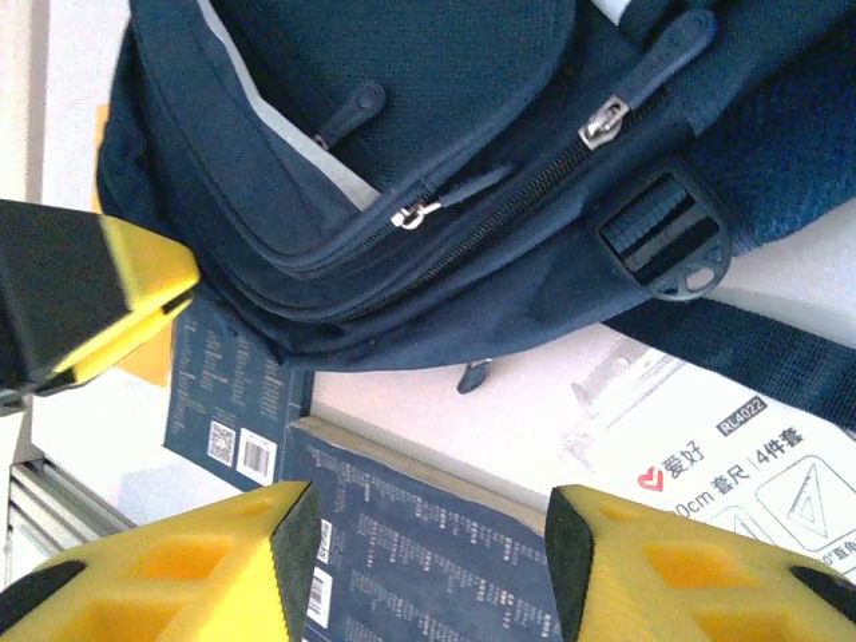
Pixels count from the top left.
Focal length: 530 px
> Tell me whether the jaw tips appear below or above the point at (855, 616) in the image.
above
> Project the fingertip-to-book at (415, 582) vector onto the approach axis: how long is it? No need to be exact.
4 inches
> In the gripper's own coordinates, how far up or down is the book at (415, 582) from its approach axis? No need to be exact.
6 inches down
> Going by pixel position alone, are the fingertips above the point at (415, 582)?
yes
